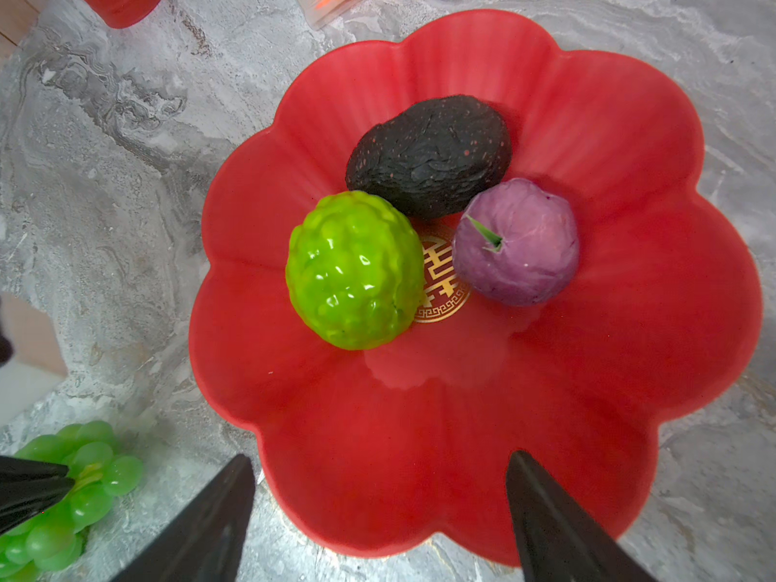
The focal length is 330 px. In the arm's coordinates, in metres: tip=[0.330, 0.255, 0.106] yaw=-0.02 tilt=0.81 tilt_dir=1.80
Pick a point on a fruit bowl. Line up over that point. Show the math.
Fruit bowl: pixel (437, 454)
Going straight down, the gripper lands at: (418, 445)
Offset right in the image ~ 0.008 m
Offset up in the image ~ -0.003 m
Image right, in the arm's axes = (cos(yaw), sin(yaw)) = (cos(-0.02), sin(-0.02)) = (1.000, -0.020)
Image up, in the arm's axes = (-sin(yaw), cos(yaw)) = (0.020, 1.000)
Move = offset right * image right + offset up * image up = 0.008 * (1.000, -0.020) + (-0.003) * (0.020, 1.000) = (0.008, -0.003) m
New position = tip + move = (0.330, 0.255) + (0.008, -0.003) = (0.338, 0.252) m
Distance to move = sqrt(0.008**2 + (-0.003)**2) = 0.009 m
Already lined up (within 0.02 m)? 0.009 < 0.02, so yes
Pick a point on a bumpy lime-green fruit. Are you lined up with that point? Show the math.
Bumpy lime-green fruit: pixel (355, 269)
Going straight down, the gripper lands at: (418, 445)
Offset right in the image ~ -0.019 m
Offset up in the image ~ 0.069 m
Image right, in the arm's axes = (cos(yaw), sin(yaw)) = (cos(-0.02), sin(-0.02)) = (1.000, -0.020)
Image up, in the arm's axes = (-sin(yaw), cos(yaw)) = (0.020, 1.000)
Move = offset right * image right + offset up * image up = -0.019 * (1.000, -0.020) + 0.069 * (0.020, 1.000) = (-0.018, 0.069) m
New position = tip + move = (0.330, 0.255) + (-0.018, 0.069) = (0.312, 0.324) m
Distance to move = sqrt((-0.018)**2 + 0.069**2) = 0.071 m
Lined up (within 0.02 m)? 0.071 >= 0.02, so no
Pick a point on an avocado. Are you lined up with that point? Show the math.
Avocado: pixel (430, 151)
Going straight down, the gripper lands at: (418, 445)
Offset right in the image ~ 0.013 m
Offset up in the image ~ 0.132 m
Image right, in the arm's axes = (cos(yaw), sin(yaw)) = (cos(-0.02), sin(-0.02)) = (1.000, -0.020)
Image up, in the arm's axes = (-sin(yaw), cos(yaw)) = (0.020, 1.000)
Move = offset right * image right + offset up * image up = 0.013 * (1.000, -0.020) + 0.132 * (0.020, 1.000) = (0.016, 0.132) m
New position = tip + move = (0.330, 0.255) + (0.016, 0.132) = (0.346, 0.387) m
Distance to move = sqrt(0.016**2 + 0.132**2) = 0.133 m
Lined up (within 0.02 m)? 0.133 >= 0.02, so no
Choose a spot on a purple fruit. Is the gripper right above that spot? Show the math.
Purple fruit: pixel (519, 242)
Going straight down, the gripper lands at: (418, 445)
Offset right in the image ~ 0.050 m
Offset up in the image ~ 0.081 m
Image right, in the arm's axes = (cos(yaw), sin(yaw)) = (cos(-0.02), sin(-0.02)) = (1.000, -0.020)
Image up, in the arm's axes = (-sin(yaw), cos(yaw)) = (0.020, 1.000)
Move = offset right * image right + offset up * image up = 0.050 * (1.000, -0.020) + 0.081 * (0.020, 1.000) = (0.052, 0.080) m
New position = tip + move = (0.330, 0.255) + (0.052, 0.080) = (0.382, 0.335) m
Distance to move = sqrt(0.052**2 + 0.080**2) = 0.095 m
Lined up (within 0.02 m)? 0.095 >= 0.02, so no
